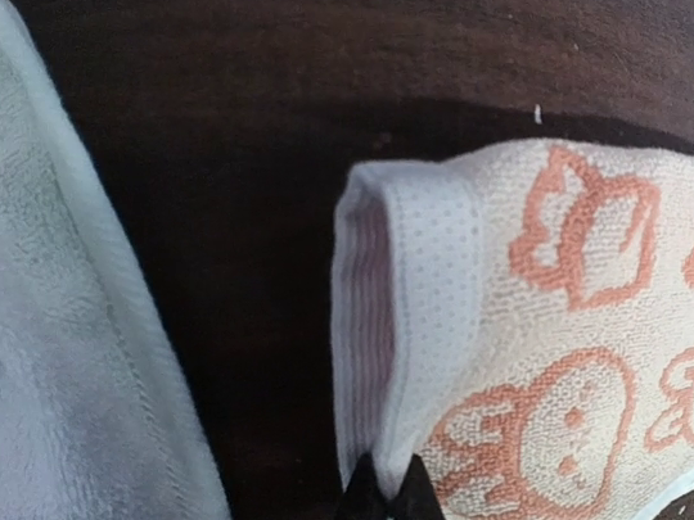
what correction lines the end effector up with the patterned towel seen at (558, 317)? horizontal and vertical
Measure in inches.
Right: 1.6 inches, up: 1.2 inches
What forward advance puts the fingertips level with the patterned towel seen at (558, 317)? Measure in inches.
About 0.8 inches
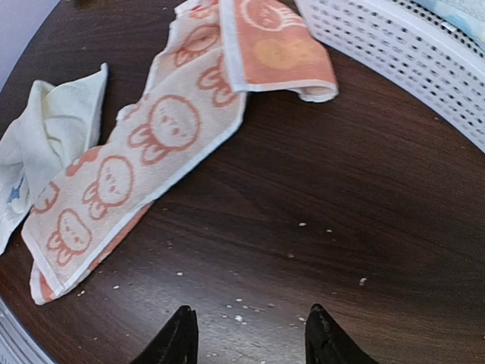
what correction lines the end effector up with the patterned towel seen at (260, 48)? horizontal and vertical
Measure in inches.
Right: 0.4 inches, up: 4.3 inches
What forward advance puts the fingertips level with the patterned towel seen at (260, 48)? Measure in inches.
About 6.3 inches
